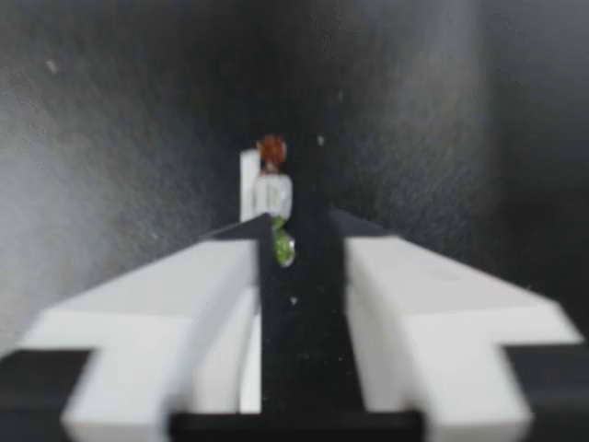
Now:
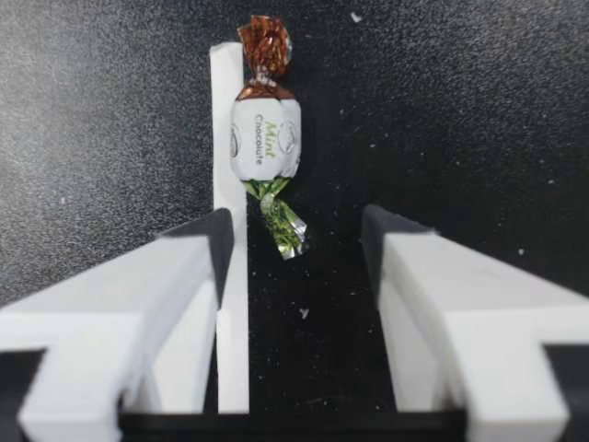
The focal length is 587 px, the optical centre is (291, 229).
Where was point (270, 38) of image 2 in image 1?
[275, 146]
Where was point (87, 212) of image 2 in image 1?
[168, 240]
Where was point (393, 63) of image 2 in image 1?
[339, 160]
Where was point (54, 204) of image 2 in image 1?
[149, 236]
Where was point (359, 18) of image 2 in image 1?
[320, 138]
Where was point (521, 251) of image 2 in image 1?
hidden
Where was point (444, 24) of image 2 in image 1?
[365, 140]
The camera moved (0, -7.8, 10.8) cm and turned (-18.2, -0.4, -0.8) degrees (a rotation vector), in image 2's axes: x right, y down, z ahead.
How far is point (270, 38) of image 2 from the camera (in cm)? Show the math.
In image 1: (275, 146)
Lens distortion: small
With the camera's turn undone = (275, 146) rotated by (18.2, 0.4, 0.8) degrees = (280, -61)
Shift in y = -61 - 38 = -99 px
Pixels from centre = -61 - 229 = -290 px
Depth = (focal length * move down - pixels from centre * move ahead) / shift = (587 * (-7.8) - (-290) * 10.8) / (-99) = (-4578.6 - (-3132)) / (-99) = -1446.6 / (-99) = 14.6 cm
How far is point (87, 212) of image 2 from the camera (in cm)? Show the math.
In image 1: (168, 240)
Lens distortion: small
With the camera's turn undone = (168, 240) rotated by (18.2, 0.4, 0.8) degrees = (168, 46)
Shift in y = 46 - 212 = -166 px
Pixels from centre = 46 - 229 = -183 px
Depth = (focal length * move down - pixels from centre * move ahead) / shift = (587 * (-7.8) - (-183) * 10.8) / (-166) = (-4578.6 - (-1976.4)) / (-166) = -2602.2 / (-166) = 15.7 cm
